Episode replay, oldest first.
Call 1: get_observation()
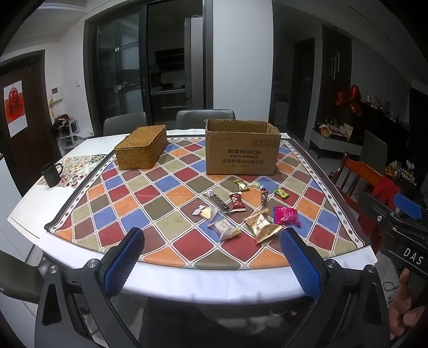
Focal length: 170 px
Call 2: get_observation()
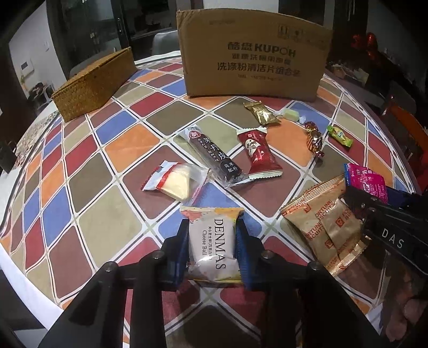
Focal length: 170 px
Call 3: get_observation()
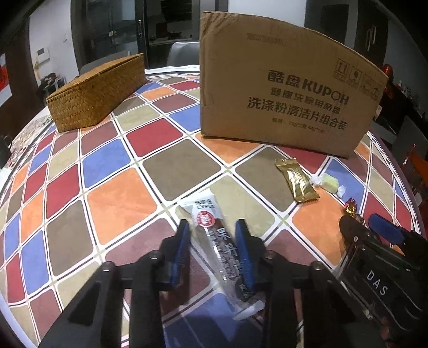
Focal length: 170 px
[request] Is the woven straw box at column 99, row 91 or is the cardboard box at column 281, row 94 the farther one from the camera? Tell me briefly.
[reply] Farther: the woven straw box
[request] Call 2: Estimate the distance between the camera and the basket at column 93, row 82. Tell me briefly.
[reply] Estimated at 9.3 inches.
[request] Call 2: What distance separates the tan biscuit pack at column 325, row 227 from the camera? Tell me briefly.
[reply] 3.8 inches, roughly.
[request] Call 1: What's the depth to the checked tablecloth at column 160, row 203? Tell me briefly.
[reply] Roughly 17.3 inches.
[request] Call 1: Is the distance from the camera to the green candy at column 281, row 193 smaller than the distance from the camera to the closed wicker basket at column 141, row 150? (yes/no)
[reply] yes
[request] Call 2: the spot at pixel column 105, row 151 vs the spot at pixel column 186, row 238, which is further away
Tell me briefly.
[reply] It's the spot at pixel column 105, row 151.
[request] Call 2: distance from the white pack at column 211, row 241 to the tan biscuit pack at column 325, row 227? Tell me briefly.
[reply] Roughly 3.3 inches in a straight line.
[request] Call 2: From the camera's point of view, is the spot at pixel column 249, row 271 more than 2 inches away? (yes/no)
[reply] yes
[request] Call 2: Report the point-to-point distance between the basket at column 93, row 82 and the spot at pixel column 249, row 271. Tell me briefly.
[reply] Close to 16.0 inches.
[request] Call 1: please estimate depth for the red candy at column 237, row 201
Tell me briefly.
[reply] That's 16.5 inches.
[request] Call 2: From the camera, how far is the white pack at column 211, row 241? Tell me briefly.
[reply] Looks like 3.8 inches.
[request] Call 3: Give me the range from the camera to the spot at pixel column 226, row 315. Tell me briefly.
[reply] Maybe 3.4 inches.
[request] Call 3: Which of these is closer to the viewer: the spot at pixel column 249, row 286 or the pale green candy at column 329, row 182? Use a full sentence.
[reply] The spot at pixel column 249, row 286 is closer to the camera.
